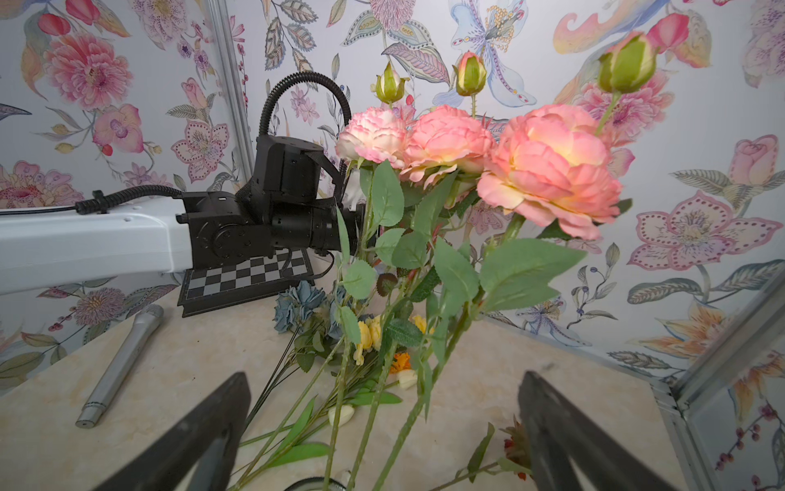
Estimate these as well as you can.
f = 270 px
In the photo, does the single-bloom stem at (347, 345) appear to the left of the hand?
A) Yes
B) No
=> A
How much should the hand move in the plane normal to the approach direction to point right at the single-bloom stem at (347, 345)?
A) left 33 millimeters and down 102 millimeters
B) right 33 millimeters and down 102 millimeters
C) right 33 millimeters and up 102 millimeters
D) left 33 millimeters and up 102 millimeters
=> A
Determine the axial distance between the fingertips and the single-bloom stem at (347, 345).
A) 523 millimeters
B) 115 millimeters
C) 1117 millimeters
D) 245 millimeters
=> B
